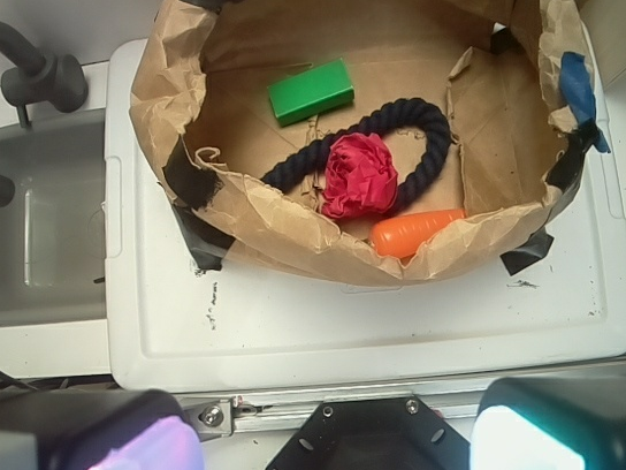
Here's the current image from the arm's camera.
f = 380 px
### What's the camera depth reading for the paper basket at (317, 245) in centimeters?
About 15.7 centimeters

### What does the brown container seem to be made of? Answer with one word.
Paper

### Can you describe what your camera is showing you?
A brown paper container patched with tape sits on a white surface beside a grey sink, holding a green block, a dark rope, a crumpled pinkish-red ball and an orange carrot-like object.

### How far does the green block at (310, 91) lie from the point of view of this shot in centimeters?
About 27.9 centimeters

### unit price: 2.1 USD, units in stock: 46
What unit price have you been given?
2.1 USD

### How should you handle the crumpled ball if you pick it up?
Grip it gently so that it doesn't get crushed or torn.

### open gripper how much for the green block at (310, 91) in centimeters?
About 3.3 centimeters

